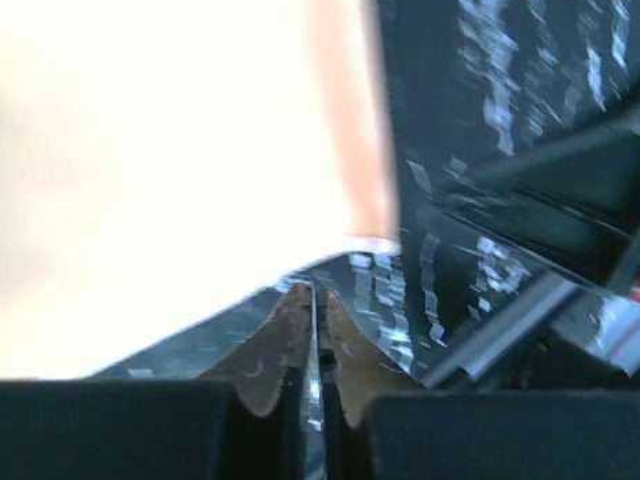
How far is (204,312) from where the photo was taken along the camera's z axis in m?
0.246

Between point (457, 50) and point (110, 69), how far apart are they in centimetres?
18.9

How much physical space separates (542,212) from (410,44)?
11.7cm

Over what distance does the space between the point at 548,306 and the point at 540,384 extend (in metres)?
0.067

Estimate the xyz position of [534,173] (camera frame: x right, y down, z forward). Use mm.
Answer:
(84, -26, 209)

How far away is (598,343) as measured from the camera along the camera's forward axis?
510 mm

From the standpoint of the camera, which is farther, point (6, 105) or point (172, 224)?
point (172, 224)

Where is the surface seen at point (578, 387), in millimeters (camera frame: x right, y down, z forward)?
(190, 108, 392)

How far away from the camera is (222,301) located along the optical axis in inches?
9.90

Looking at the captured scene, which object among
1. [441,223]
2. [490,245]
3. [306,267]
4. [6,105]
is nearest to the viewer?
[6,105]

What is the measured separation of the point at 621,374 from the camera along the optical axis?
0.392 m

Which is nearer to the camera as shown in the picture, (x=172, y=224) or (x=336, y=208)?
(x=172, y=224)

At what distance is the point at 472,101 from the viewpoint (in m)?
0.315

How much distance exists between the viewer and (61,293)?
0.204m

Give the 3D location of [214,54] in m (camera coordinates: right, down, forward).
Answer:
(-0.042, -0.073, 0.210)

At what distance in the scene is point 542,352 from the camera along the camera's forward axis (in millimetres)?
427

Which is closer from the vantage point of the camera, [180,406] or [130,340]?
[180,406]

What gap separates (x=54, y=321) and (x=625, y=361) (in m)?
0.583

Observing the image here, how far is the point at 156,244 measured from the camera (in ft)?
0.725

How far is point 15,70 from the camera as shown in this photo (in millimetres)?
174

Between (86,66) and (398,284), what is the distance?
209 mm

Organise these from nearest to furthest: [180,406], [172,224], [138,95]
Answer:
[180,406] → [138,95] → [172,224]

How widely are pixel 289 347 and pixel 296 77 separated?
0.166 metres
